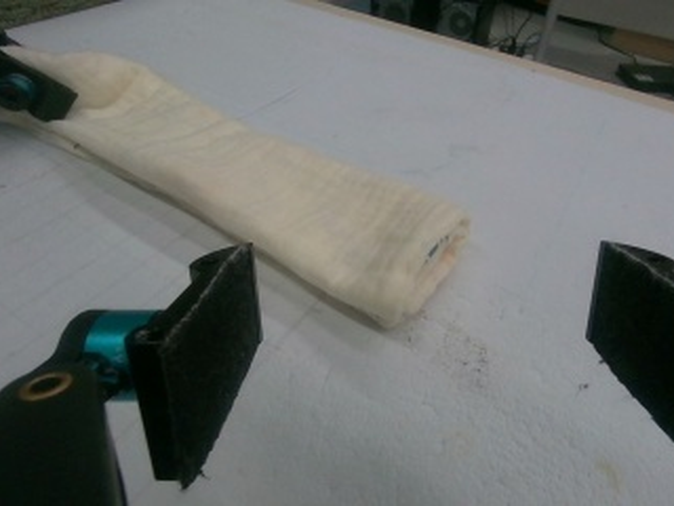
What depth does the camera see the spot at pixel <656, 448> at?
154 millimetres
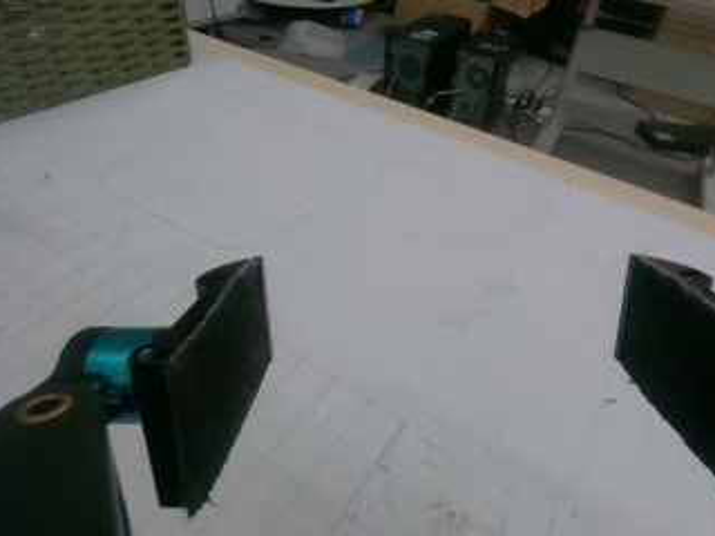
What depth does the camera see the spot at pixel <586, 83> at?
2384 millimetres
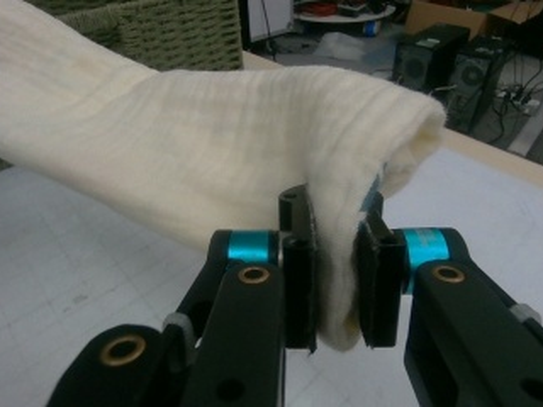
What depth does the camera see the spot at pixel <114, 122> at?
168 millimetres
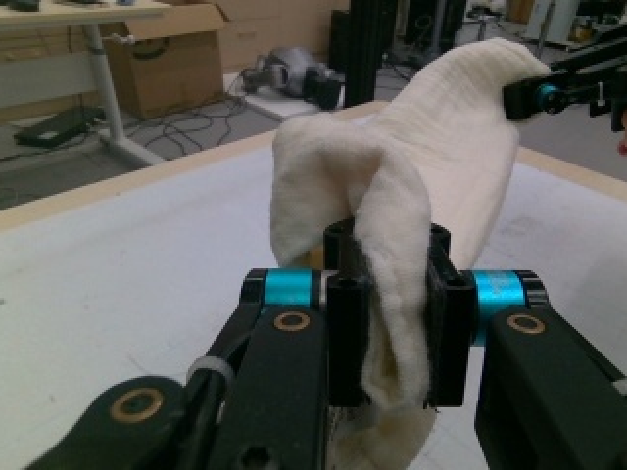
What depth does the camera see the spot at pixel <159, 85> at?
2260 millimetres
